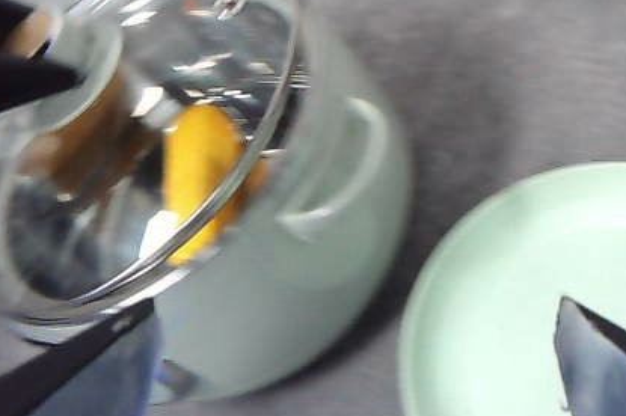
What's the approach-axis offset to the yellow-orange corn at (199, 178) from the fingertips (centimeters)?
26.6 centimeters
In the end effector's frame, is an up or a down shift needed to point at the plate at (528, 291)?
Down
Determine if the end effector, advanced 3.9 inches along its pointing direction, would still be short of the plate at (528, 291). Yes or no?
Yes
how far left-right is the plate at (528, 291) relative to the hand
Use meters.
0.092 meters to the right
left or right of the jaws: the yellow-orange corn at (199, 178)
Left
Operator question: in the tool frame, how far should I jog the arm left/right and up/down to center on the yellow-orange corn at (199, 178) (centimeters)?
9.5 centimeters to the left and 7.2 centimeters down
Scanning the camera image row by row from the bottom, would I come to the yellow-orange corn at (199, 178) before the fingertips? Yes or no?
No
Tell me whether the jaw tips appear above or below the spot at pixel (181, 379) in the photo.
Above
